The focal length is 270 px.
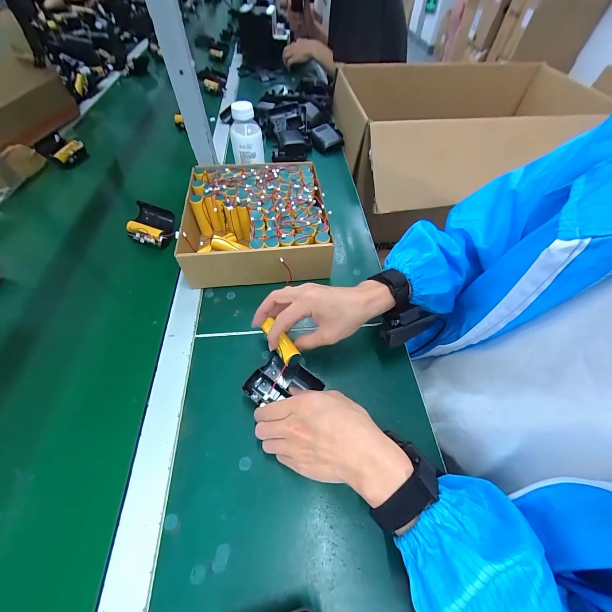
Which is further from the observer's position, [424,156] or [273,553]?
[424,156]

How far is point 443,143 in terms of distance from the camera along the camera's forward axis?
585 mm

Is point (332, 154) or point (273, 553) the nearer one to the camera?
point (273, 553)

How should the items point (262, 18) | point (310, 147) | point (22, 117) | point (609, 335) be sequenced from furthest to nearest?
point (262, 18), point (22, 117), point (310, 147), point (609, 335)

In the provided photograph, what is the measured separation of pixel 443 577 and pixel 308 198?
0.46 metres

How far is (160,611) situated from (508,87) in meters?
1.34

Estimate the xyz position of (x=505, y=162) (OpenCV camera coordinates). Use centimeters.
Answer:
(42.9, -31.0, 59.3)

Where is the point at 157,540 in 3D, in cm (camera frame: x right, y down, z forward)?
(-14.2, 22.5, 26.4)

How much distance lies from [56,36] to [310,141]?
1.14 m

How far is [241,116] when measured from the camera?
514 millimetres

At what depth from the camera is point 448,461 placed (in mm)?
308

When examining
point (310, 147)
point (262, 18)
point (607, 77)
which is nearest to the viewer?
point (310, 147)

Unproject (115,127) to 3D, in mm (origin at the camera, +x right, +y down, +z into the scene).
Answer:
(-973, -910, 1403)

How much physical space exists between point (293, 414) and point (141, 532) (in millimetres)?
183

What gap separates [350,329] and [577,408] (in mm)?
192

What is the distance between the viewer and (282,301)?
33.9cm

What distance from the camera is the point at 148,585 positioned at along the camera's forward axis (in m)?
0.25

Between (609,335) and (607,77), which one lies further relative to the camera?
(607,77)

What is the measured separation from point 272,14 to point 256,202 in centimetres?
116.4

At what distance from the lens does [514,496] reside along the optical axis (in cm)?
22.5

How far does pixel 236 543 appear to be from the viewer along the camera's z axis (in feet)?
0.87

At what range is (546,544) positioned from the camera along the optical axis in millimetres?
207

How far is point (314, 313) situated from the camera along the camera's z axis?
30.9 cm
